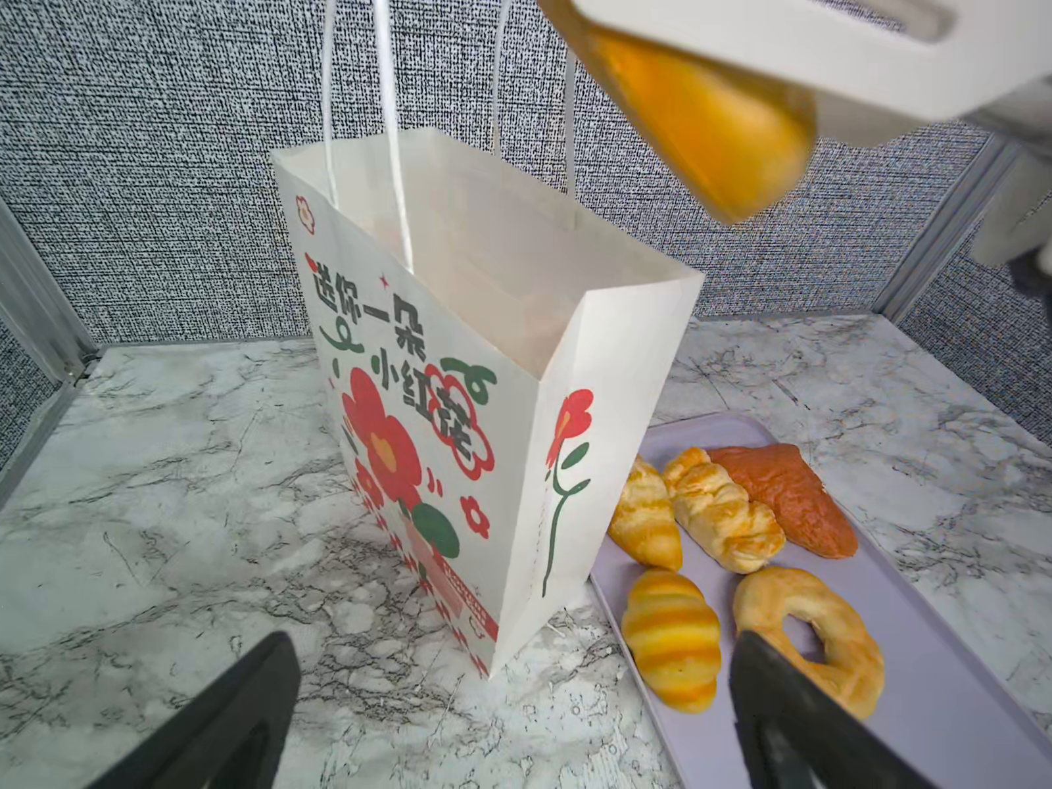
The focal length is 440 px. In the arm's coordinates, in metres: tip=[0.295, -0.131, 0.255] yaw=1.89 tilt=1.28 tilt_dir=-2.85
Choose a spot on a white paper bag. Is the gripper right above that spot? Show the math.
White paper bag: pixel (496, 359)
Where the gripper would land: below the image
Error right in the image ≈ -0.003 m
Error up in the image ≈ 0.082 m
Image right, in the arm's axes = (cos(yaw), sin(yaw)) = (cos(1.89), sin(1.89)) = (-0.314, 0.949)
Image up, in the arm's axes = (-sin(yaw), cos(yaw)) = (-0.949, -0.314)
Move = error right * image right + error up * image up = -0.003 * (-0.314, 0.949) + 0.082 * (-0.949, -0.314) = (-0.077, -0.029) m
Target = tip + move = (0.295, -0.131) + (-0.077, -0.029) = (0.218, -0.160) m
Distance to move = sqrt((-0.077)^2 + (-0.029)^2) = 0.082 m
Lined up (within 0.02 m)? 0.082 >= 0.02, so no
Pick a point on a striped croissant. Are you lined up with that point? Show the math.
Striped croissant: pixel (671, 628)
Where the gripper would land: below the image
Error right in the image ≈ 0.134 m
Error up in the image ≈ 0.089 m
Image right, in the arm's axes = (cos(yaw), sin(yaw)) = (cos(1.89), sin(1.89)) = (-0.314, 0.949)
Image up, in the arm's axes = (-sin(yaw), cos(yaw)) = (-0.949, -0.314)
Move = error right * image right + error up * image up = 0.134 * (-0.314, 0.949) + 0.089 * (-0.949, -0.314) = (-0.127, 0.099) m
Target = tip + move = (0.295, -0.131) + (-0.127, 0.099) = (0.168, -0.032) m
Distance to move = sqrt((-0.127)^2 + 0.099^2) = 0.161 m
Lined up (within 0.02 m)? 0.161 >= 0.02, so no
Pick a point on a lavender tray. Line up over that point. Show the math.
Lavender tray: pixel (947, 716)
Where the gripper would land: below the image
Error right in the image ≈ 0.350 m
Error up in the image ≈ 0.053 m
Image right, in the arm's axes = (cos(yaw), sin(yaw)) = (cos(1.89), sin(1.89)) = (-0.314, 0.949)
Image up, in the arm's axes = (-sin(yaw), cos(yaw)) = (-0.949, -0.314)
Move = error right * image right + error up * image up = 0.350 * (-0.314, 0.949) + 0.053 * (-0.949, -0.314) = (-0.160, 0.316) m
Target = tip + move = (0.295, -0.131) + (-0.160, 0.316) = (0.135, 0.185) m
Distance to move = sqrt((-0.160)^2 + 0.316^2) = 0.354 m
Lined up to begin with (within 0.02 m)? 0.354 >= 0.02, so no
